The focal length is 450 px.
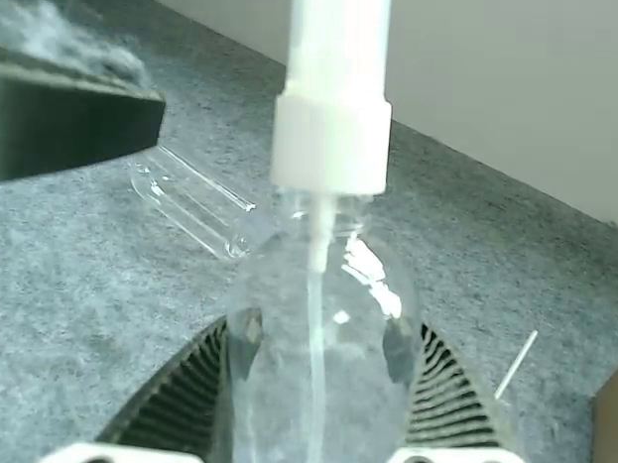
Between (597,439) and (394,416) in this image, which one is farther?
(597,439)

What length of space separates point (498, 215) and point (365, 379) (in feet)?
1.04

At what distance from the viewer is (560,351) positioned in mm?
267

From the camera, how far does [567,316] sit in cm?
29.2

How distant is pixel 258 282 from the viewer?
97 millimetres

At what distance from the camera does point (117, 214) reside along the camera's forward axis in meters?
0.28

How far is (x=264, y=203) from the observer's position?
322 millimetres

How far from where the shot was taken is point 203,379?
0.320 feet

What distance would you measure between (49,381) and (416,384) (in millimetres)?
171

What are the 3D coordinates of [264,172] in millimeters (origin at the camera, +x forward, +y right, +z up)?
(353, -35, 47)

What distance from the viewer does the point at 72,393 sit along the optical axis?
7.66 inches

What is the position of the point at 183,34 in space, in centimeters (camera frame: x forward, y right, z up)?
(54.4, -15.1, 23.7)

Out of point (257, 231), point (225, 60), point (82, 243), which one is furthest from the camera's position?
point (225, 60)

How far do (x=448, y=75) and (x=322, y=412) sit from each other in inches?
15.87

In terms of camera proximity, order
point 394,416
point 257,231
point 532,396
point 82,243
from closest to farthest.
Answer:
point 394,416
point 532,396
point 82,243
point 257,231

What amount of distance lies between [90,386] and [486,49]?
396 mm

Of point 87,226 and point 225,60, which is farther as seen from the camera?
point 225,60

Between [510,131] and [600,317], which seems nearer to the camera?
[600,317]

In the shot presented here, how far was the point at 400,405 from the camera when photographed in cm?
9.6

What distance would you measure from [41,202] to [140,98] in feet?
0.68

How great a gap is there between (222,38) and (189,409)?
553mm

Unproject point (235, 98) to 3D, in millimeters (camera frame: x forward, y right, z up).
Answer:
(442, -72, 130)

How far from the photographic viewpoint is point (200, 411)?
91mm
